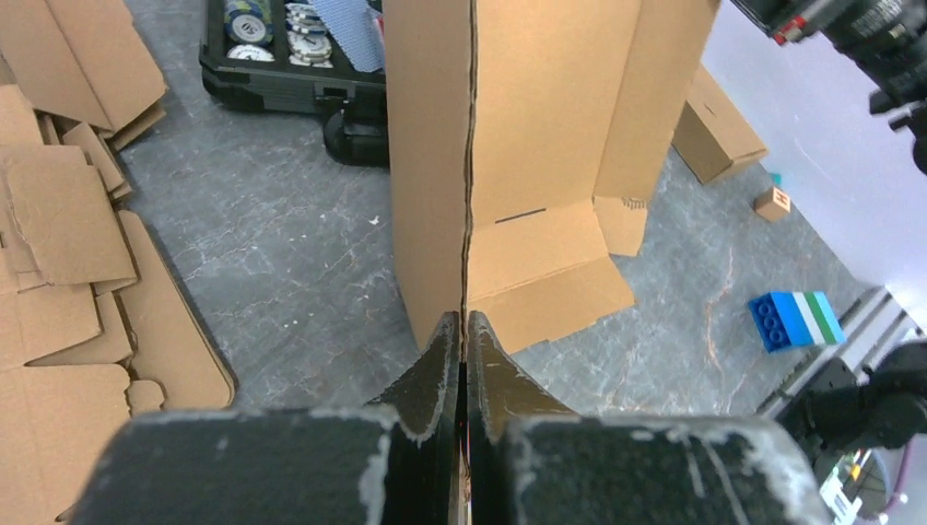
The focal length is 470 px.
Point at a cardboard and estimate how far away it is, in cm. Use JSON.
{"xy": [719, 144], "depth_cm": 60.9}
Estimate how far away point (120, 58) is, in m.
0.357
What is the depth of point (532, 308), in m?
0.442
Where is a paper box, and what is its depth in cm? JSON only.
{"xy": [536, 95], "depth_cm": 37.1}
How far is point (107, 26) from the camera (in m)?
0.358
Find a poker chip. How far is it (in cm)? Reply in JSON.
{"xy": [249, 27], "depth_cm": 41.2}
